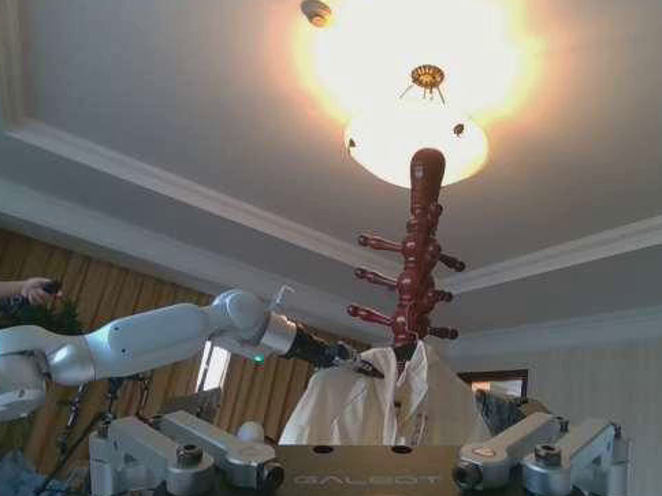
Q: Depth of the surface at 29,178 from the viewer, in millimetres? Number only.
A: 3968
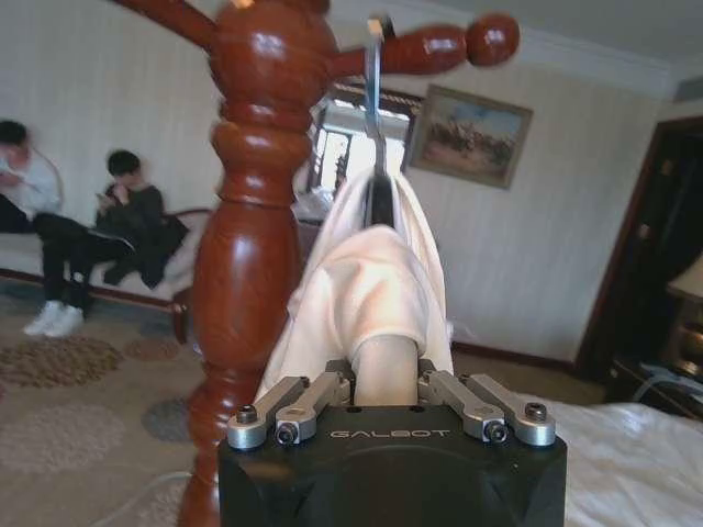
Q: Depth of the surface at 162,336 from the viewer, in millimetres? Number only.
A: 2837
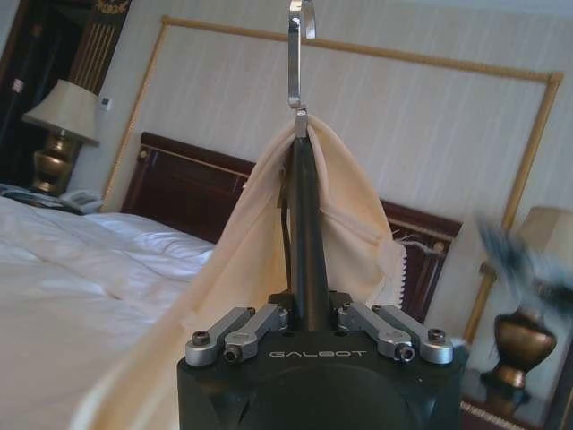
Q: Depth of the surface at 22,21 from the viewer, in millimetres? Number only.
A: 2931
